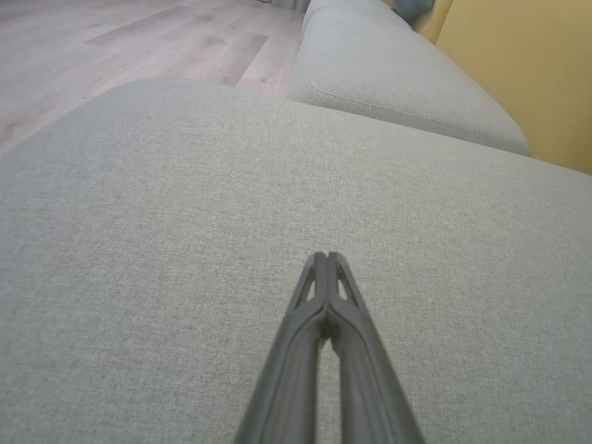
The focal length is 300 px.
Query: What is the distance between the camera and pixel x=159, y=105? [inches]
Result: It's about 14.2 inches away.
Query: Which is nearer in depth, pixel x=415, y=263 or pixel x=464, y=61?
Result: Pixel x=415, y=263 is nearer the lens.
Query: Depth estimate for pixel x=362, y=42, please. [inches]
Result: Looks like 33.5 inches.
Query: From this vantage point, how far off is pixel x=323, y=30? [inches]
Result: Looks like 38.3 inches.
Query: For this image, determine the depth of pixel x=590, y=150. [inches]
Result: 22.2 inches or so.
Query: At what distance from the camera does pixel x=353, y=20 appear? [inches]
Result: Pixel x=353, y=20 sits about 43.8 inches away.
Query: Let me check the distance from pixel x=353, y=20 to pixel x=590, y=150. [inches]
Result: I get 35.6 inches.
